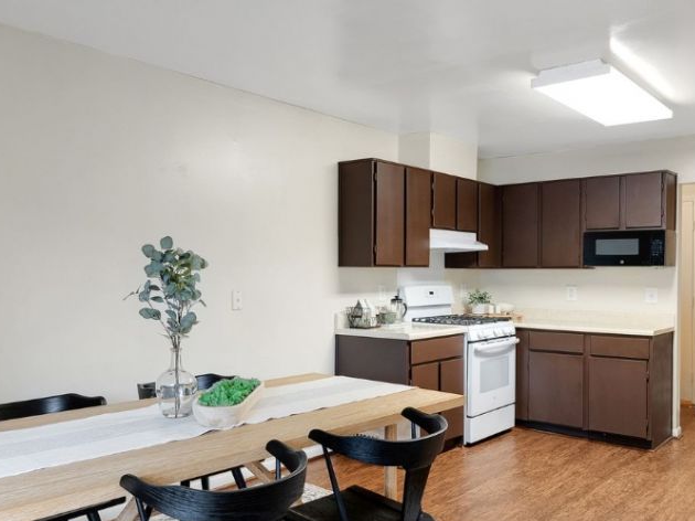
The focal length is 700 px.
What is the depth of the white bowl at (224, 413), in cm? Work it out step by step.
Opposite edges: (193, 410), (260, 398)
True span ≈ 20.5 cm
Span in pixels = sqrt((260 - 193)^2 + (410 - 398)^2) = 68 px
Depth = focal length * true span / span in pixels = 700 * 20.5 / 68 = 211.0 cm
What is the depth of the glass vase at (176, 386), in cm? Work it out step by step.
Opposite edges: (176, 345), (176, 418)
True span ≈ 23.4 cm
Span in pixels = 418 - 345 = 73 px
Depth = focal length * true span / span in pixels = 700 * 23.4 / 73 = 224.4 cm
